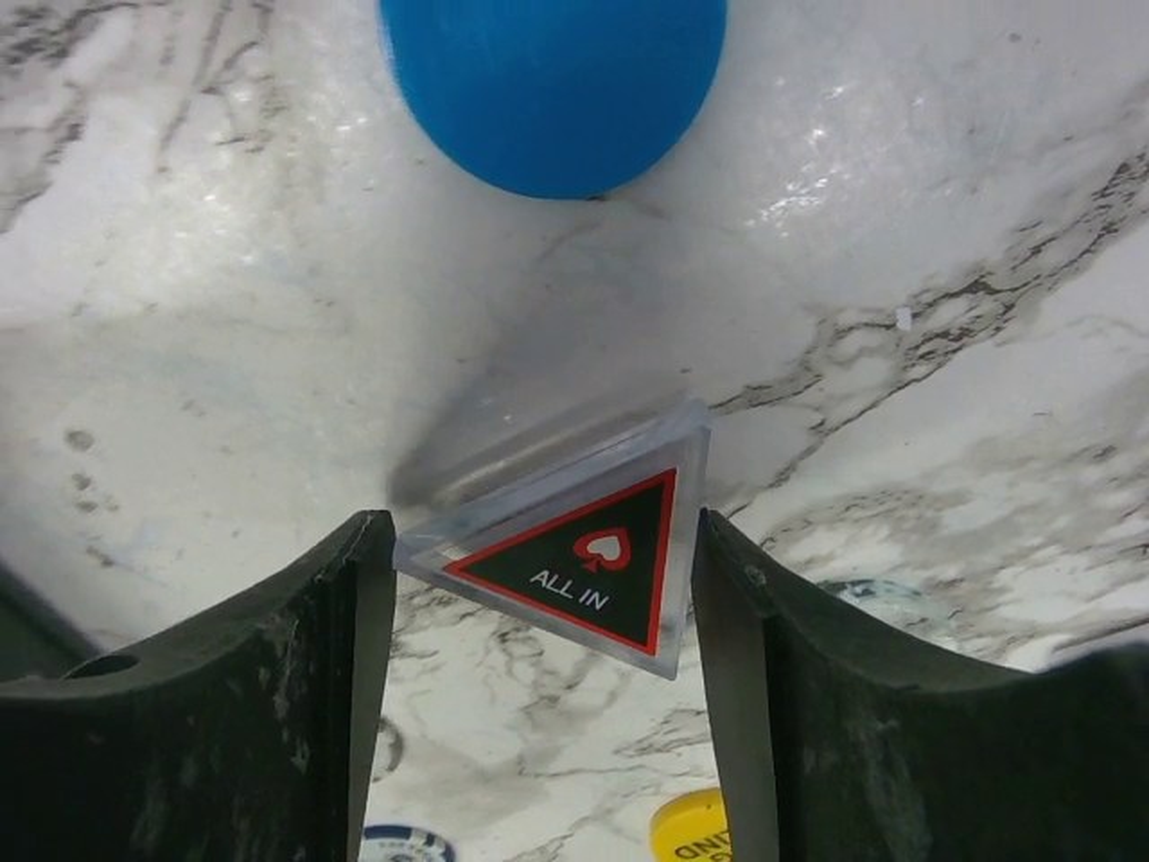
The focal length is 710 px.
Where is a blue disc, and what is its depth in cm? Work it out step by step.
Pixel: (557, 97)
Edges: (406, 99), (702, 99)
Span in pixels = 702 - 406 = 296 px
Actual span ≈ 4.6 cm
Distance from the camera = focal length · actual span / span in pixels = 710 · 4.6 / 296 = 11.0 cm
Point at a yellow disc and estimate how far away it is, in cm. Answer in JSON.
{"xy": [688, 826], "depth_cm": 22.3}
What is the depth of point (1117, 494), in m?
0.152
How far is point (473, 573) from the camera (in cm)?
14.4
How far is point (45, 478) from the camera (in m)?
0.156
